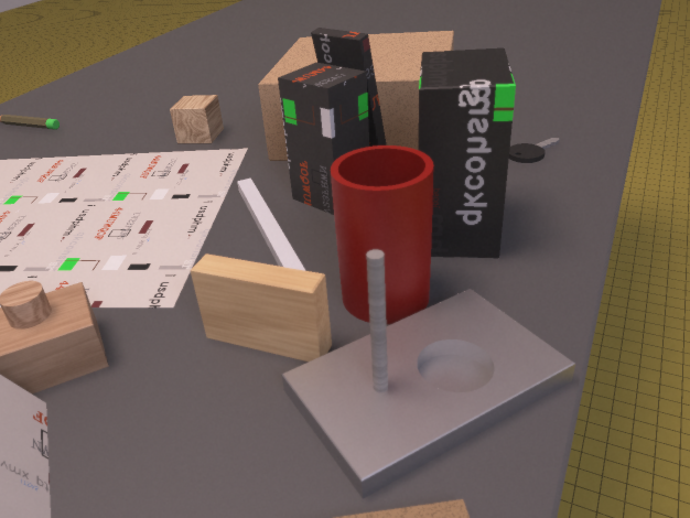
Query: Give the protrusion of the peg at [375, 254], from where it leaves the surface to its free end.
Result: 0.067 m
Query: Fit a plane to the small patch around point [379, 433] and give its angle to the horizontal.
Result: 0°
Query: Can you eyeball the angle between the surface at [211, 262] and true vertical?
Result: 90°
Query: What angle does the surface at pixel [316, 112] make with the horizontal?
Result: 90°
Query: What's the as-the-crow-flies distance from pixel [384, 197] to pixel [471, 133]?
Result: 0.072 m
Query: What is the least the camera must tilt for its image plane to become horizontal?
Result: 56°
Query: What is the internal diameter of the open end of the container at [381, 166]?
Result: 0.040 m
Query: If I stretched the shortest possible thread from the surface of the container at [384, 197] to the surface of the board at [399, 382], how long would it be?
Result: 0.007 m
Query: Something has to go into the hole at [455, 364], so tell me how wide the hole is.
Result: 0.032 m
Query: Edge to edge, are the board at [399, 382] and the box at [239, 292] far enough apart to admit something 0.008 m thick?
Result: No
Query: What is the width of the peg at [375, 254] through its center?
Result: 0.006 m
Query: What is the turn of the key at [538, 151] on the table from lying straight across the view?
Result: 54°
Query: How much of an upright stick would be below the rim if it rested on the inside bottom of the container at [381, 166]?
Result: 0.073 m
